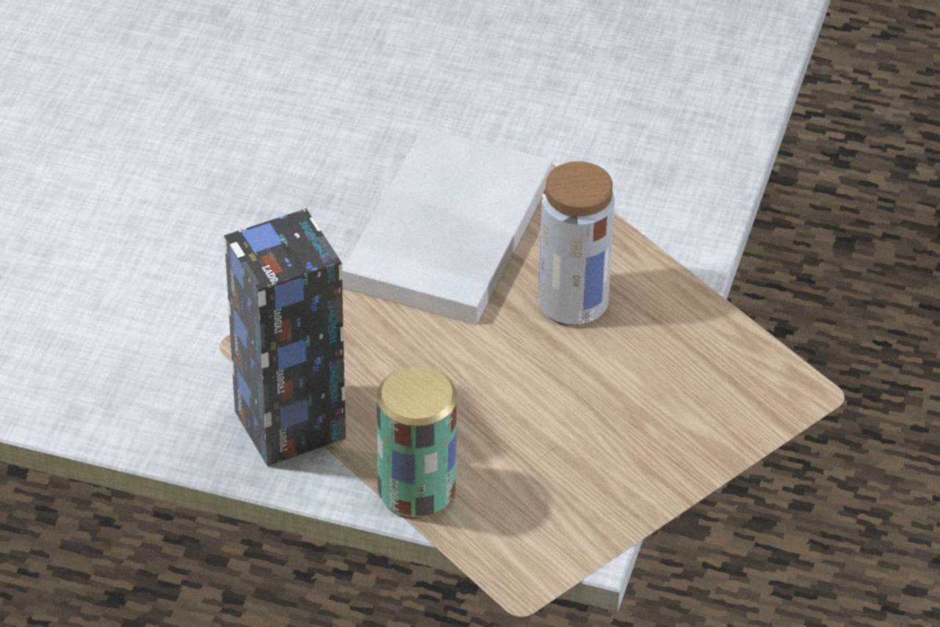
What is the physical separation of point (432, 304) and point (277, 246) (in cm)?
27.5

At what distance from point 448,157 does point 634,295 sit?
9.06 inches

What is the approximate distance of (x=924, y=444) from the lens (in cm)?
392.3

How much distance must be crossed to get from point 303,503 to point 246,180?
401 millimetres

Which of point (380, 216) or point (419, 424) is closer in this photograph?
point (419, 424)

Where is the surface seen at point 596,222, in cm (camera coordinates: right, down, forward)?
(10.9, -7.9, 267.9)

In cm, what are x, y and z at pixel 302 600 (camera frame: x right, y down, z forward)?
(-20.0, 34.5, 373.3)

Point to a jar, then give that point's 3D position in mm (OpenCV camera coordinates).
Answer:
[576, 242], at (92, -61, 2692)

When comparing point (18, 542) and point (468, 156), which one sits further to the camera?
point (18, 542)

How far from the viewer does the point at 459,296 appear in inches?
108.76

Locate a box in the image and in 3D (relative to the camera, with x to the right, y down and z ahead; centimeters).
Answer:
(447, 225), at (-2.0, -8.0, 282.6)

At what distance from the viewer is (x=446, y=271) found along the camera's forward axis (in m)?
2.784

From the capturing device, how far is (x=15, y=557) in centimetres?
377.4

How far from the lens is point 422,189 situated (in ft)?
9.379

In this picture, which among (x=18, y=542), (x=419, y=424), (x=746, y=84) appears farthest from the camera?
(x=18, y=542)

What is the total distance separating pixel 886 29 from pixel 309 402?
206.3 centimetres

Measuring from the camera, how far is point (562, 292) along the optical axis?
273.8 centimetres

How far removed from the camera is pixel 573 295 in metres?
2.738

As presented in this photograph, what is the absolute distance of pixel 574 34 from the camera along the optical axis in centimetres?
304.9
